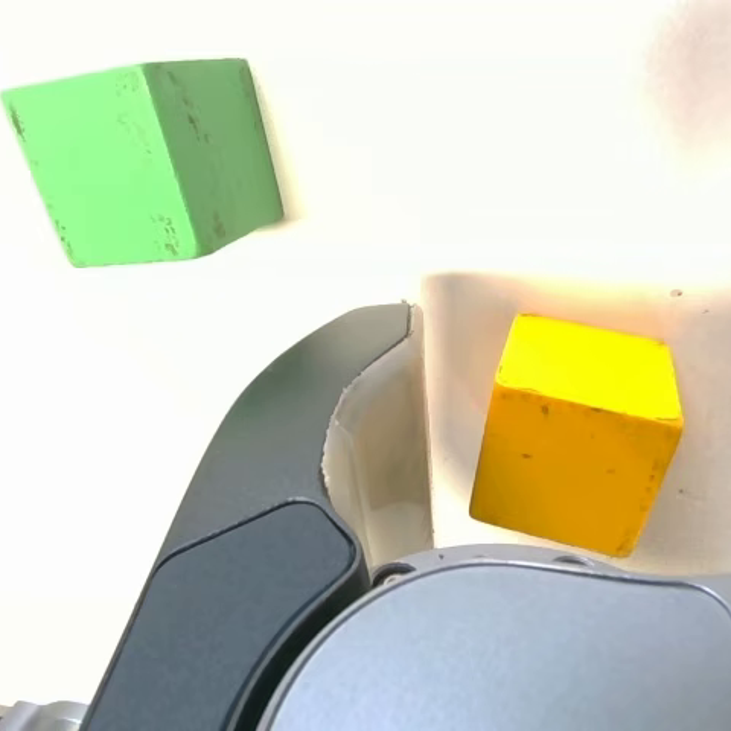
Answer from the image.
In a selfie-style mirrored version of this photo, is the green cube at pixel 148,156 on the right side?
Answer:
yes
To shift a digital zoom from framing the green cube at pixel 148,156 to framing the yellow cube at pixel 584,425, which horizontal direction must the view pan in the image, right or left?
Answer:
right
If the camera wanted to lean toward the yellow cube at pixel 584,425, which way would it lean, right or left?
Answer:
right
